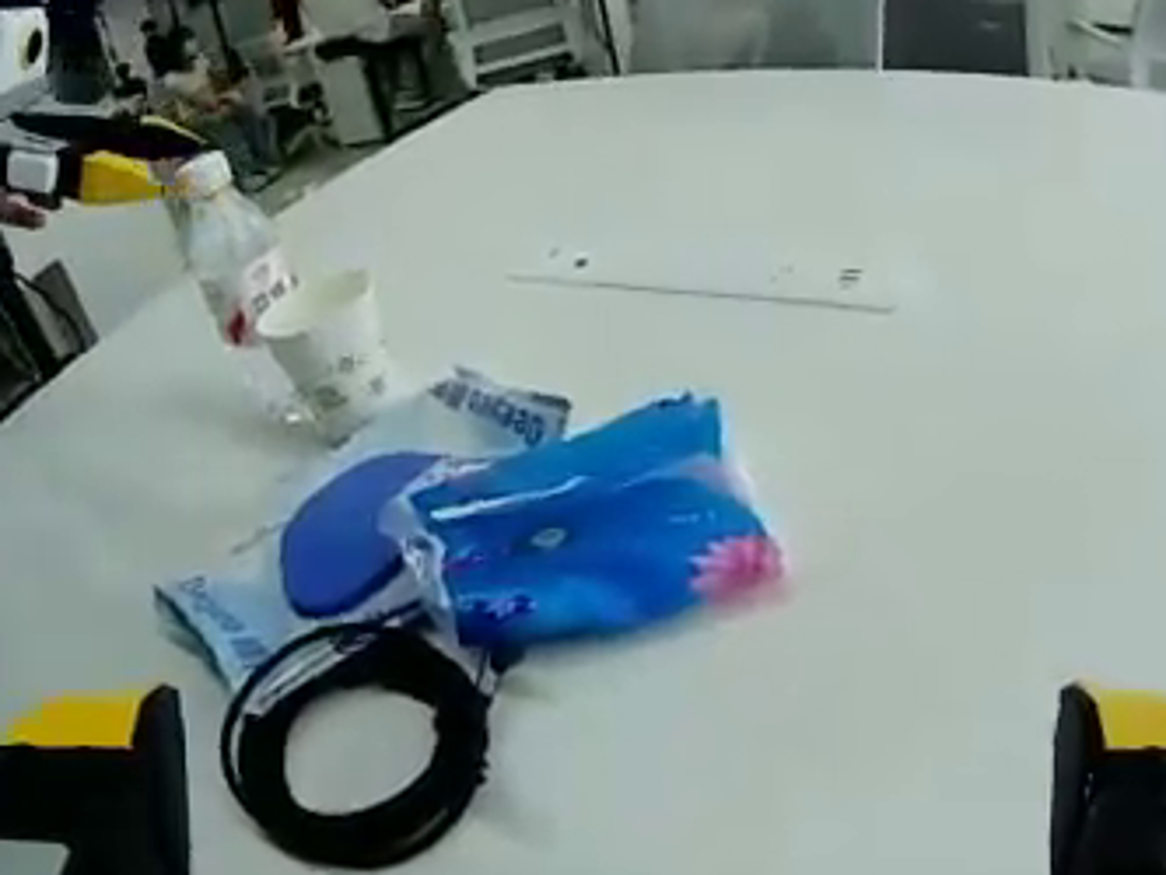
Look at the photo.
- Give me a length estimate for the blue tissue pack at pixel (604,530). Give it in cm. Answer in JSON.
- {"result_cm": 14.1}
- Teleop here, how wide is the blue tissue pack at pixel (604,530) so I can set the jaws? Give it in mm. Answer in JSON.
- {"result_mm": 83}
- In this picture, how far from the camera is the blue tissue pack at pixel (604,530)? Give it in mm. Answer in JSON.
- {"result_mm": 296}
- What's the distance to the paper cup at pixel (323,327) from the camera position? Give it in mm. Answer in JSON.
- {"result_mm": 394}
